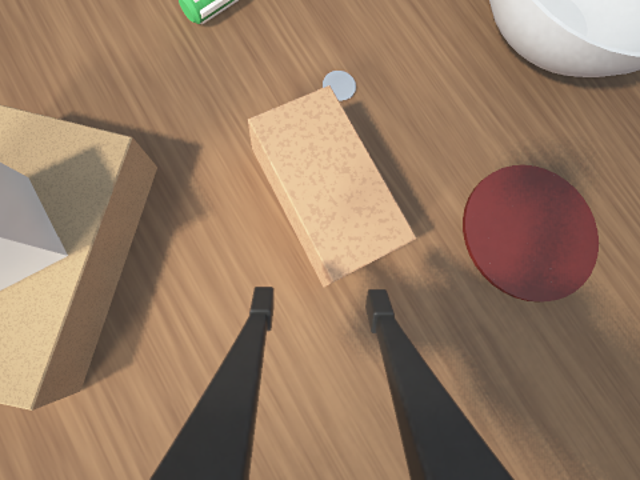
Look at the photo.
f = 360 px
Up or down in the image to point at the box at (x=51, y=306)?
Answer:
down
What is the forward (approach-axis) distance from the jaw tips to the coin at (x=340, y=84), in centimetres? A rough figure will do.
Answer:
~16cm
How far is the coaster at (x=531, y=234) from where the picture was taken, in centimetres? A rough figure will do.
Answer:
~25cm
